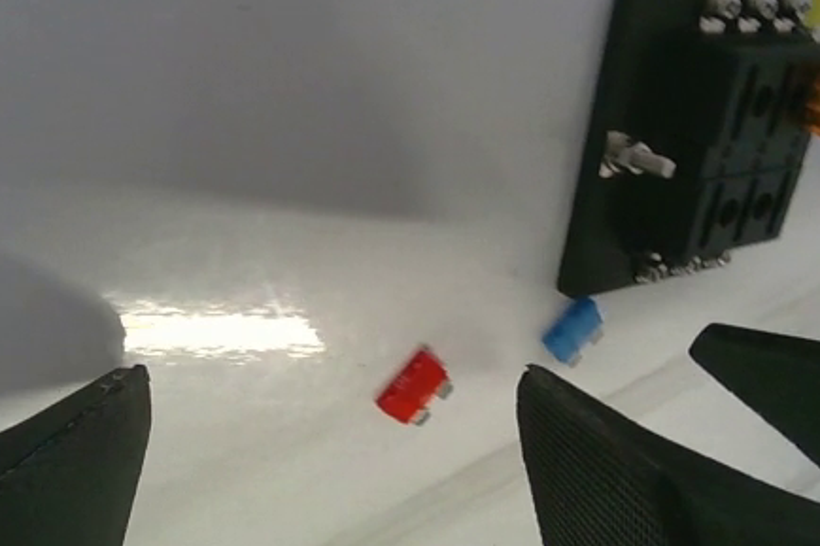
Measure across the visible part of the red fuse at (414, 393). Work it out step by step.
True size: about 1.9 cm
Opposite edges: (394, 417), (441, 363)
Apparent size = sqrt((441 - 394)^2 + (417 - 363)^2) = 72 px
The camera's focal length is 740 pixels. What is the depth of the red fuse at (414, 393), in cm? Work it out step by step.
Distance = focal length * true size / apparent size = 740 * 1.9 / 72 = 19.5 cm
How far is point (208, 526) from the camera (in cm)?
19.0
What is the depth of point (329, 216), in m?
0.166
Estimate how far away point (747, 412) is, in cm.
29.8
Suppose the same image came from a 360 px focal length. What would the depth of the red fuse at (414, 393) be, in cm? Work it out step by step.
Distance = focal length * true size / apparent size = 360 * 1.9 / 72 = 9.5 cm
